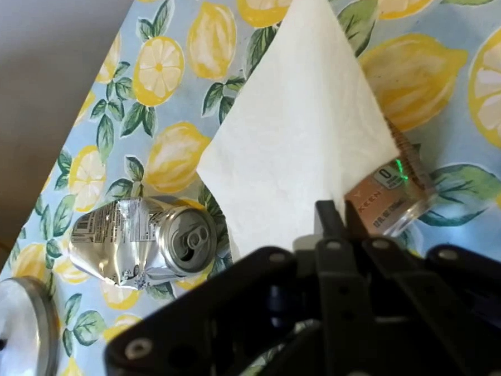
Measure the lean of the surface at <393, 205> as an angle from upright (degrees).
80
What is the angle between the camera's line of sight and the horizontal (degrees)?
53
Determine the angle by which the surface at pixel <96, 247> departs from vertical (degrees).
62
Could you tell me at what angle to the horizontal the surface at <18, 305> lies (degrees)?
4
